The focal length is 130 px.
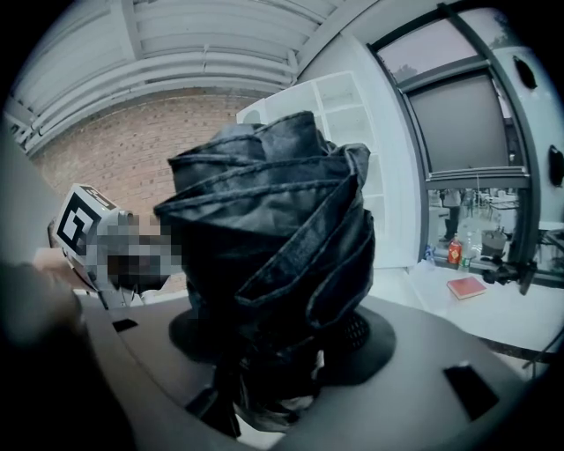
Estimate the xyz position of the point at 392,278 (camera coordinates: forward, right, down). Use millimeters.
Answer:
(421, 435, 220)

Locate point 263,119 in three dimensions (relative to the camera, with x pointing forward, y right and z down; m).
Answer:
(0.853, -0.147, -0.791)

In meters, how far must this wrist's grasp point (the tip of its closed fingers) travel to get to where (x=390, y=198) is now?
0.872

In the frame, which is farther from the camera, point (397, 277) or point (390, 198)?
point (390, 198)

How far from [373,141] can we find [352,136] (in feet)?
0.460

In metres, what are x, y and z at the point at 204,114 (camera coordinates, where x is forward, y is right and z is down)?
(1.015, -0.813, -1.125)

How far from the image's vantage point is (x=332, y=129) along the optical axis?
737 mm

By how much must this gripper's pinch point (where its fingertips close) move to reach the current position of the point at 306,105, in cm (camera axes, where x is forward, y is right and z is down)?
(63.5, 16.6, -87.9)

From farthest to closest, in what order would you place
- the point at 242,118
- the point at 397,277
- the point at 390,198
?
the point at 242,118
the point at 390,198
the point at 397,277

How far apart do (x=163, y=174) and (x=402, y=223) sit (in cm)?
194.4

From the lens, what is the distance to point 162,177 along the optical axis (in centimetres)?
92.9

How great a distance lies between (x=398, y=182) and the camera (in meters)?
0.672

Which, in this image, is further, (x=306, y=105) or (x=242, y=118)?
(x=242, y=118)

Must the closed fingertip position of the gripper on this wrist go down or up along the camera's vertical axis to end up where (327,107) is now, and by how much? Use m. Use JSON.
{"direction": "up", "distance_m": 0.805}

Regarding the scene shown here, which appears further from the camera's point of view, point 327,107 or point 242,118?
point 242,118

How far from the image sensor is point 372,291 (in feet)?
1.429

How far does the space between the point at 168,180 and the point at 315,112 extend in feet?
4.357

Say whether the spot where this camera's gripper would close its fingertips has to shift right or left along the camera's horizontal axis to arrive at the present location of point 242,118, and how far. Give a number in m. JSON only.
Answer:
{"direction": "left", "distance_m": 0.335}

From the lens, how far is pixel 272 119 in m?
0.863

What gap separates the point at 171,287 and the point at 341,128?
1.910 m

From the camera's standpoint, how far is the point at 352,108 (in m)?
0.622

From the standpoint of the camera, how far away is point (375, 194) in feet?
2.231

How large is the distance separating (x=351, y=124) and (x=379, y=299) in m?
0.951

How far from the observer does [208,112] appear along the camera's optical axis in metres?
1.032

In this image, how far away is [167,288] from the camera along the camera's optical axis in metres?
0.953

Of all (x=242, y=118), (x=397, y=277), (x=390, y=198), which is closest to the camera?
(x=397, y=277)

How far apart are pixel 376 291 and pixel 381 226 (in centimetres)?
43.5
